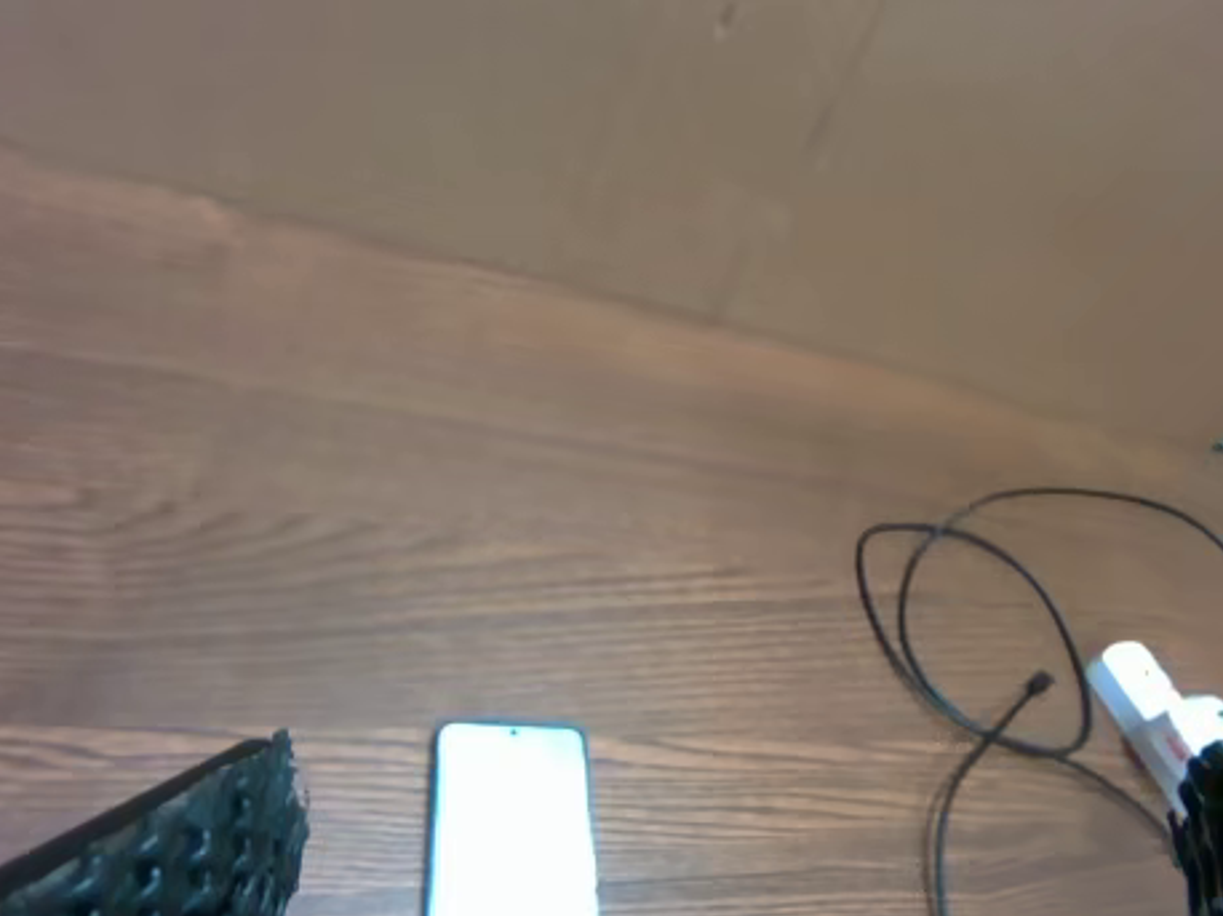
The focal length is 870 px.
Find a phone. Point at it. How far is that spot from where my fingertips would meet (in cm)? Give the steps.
Where the fingertips would meet: pixel (706, 789), depth ≈ 9.5 cm
Phone: pixel (514, 882), depth ≈ 39.3 cm
Ahead = object depth - fingertip depth = 39.3 - 9.5 = 29.8 cm
Right of the fingertips ≈ -9.1 cm
Down from the fingertips ≈ 14.8 cm
Total distance = √(ahead² + right² + down²) = √(29.8² + (-9.1)² + 14.8²) = 34.5 cm
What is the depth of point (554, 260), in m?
0.669
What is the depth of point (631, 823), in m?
0.436
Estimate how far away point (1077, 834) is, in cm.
56.3
